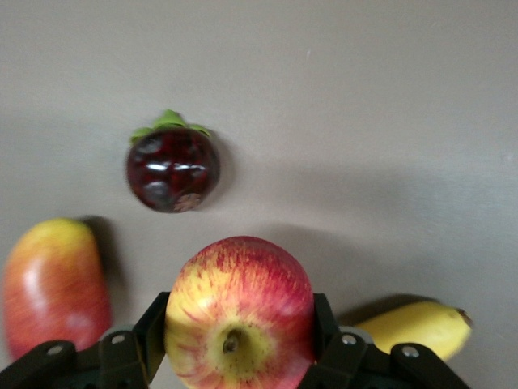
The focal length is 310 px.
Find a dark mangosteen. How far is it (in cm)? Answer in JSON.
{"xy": [171, 169], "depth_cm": 19.0}
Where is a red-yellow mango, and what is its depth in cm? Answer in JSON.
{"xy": [53, 285], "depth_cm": 20.1}
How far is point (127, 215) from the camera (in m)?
0.245
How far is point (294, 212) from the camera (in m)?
0.238
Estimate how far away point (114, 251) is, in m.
0.248
